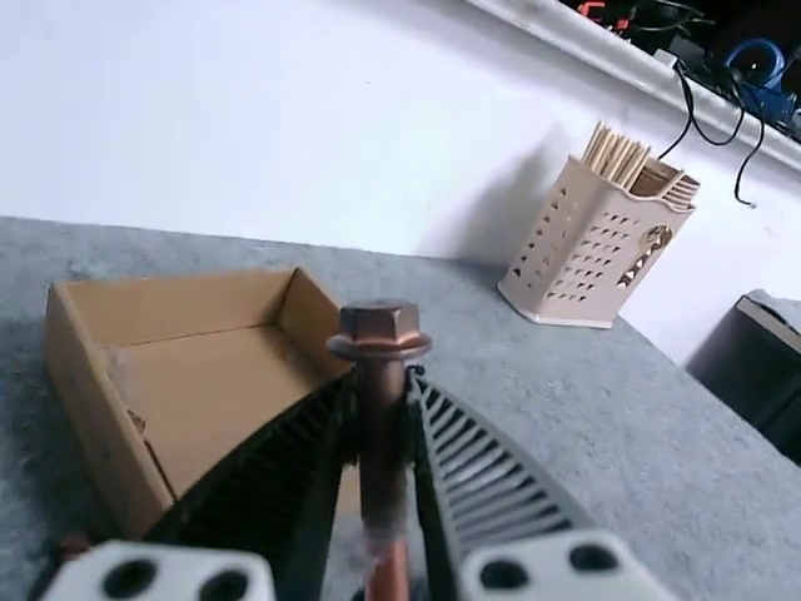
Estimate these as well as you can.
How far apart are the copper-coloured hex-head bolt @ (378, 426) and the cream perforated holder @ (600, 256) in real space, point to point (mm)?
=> Around 520 millimetres.
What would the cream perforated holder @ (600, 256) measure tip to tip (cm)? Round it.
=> I'd say 22 centimetres.
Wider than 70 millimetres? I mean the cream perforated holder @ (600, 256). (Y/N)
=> Y
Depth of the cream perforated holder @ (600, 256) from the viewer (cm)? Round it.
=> Its depth is about 59 centimetres.
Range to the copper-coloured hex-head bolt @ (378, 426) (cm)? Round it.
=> Roughly 12 centimetres.
